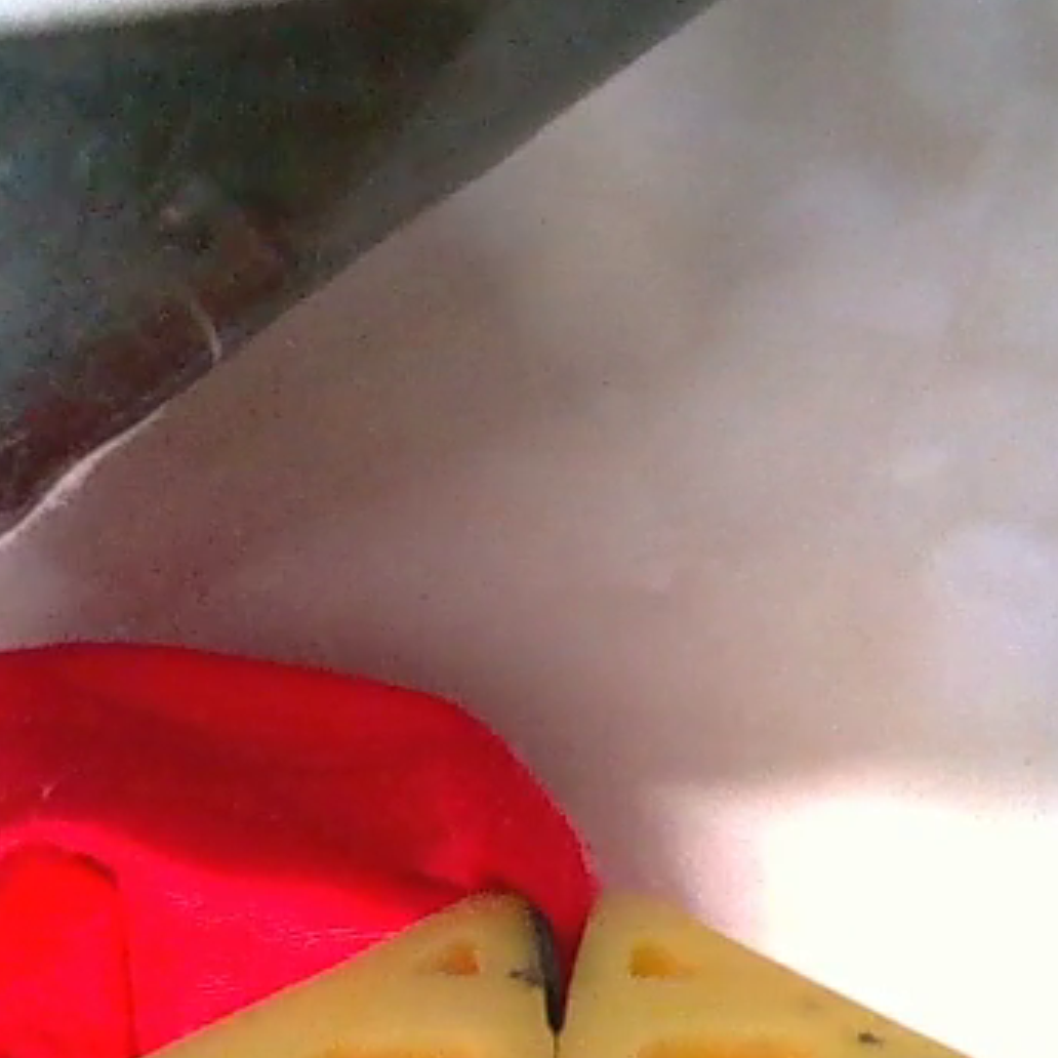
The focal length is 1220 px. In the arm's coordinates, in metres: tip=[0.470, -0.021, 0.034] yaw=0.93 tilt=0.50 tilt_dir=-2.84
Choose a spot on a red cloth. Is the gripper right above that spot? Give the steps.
Red cloth: at (56, 902)
Where the gripper would land: (651, 852)
Gap right in the image ≈ -0.058 m
Gap up in the image ≈ -0.009 m
Image right, in the arm's axes = (cos(yaw), sin(yaw)) = (cos(0.93), sin(0.93)) = (0.598, 0.802)
Image up, in the arm's axes = (-sin(yaw), cos(yaw)) = (-0.802, 0.598)
Move = gap right × image right + gap up × image up = -0.058 × (0.598, 0.802) + (-0.009) × (-0.802, 0.598) = (-0.027, -0.052) m
Target = tip + move = (0.470, -0.021) + (-0.027, -0.052) = (0.443, -0.073) m
Length of the move = √((-0.027)² + (-0.052)²) = 0.059 m
Lined up (within 0.02 m)? 0.059 ≥ 0.02, so no
